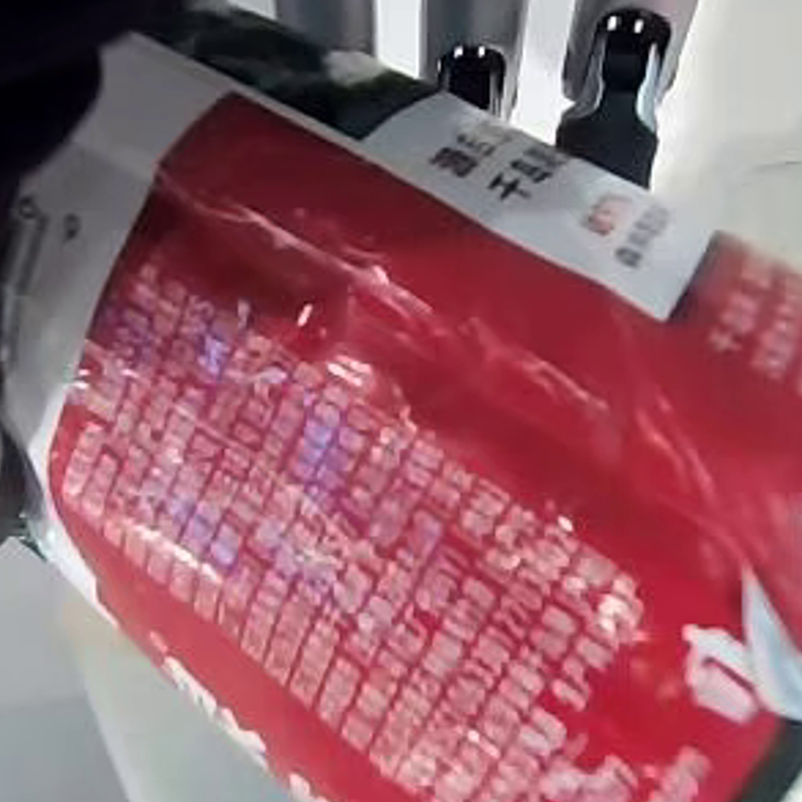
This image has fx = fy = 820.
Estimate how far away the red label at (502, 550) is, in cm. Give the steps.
Real span ≈ 6.6 cm
Edge pixels: (75, 392), (745, 640)
Span in pixels = √((745 − 75)² + (640 − 392)²) = 714 px
Distance from the camera = focal length × real span ÷ span in pixels = 820 × 6.6 ÷ 714 = 7.6 cm
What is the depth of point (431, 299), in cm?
7.6
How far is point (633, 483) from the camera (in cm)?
7.1
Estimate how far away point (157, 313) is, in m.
0.080
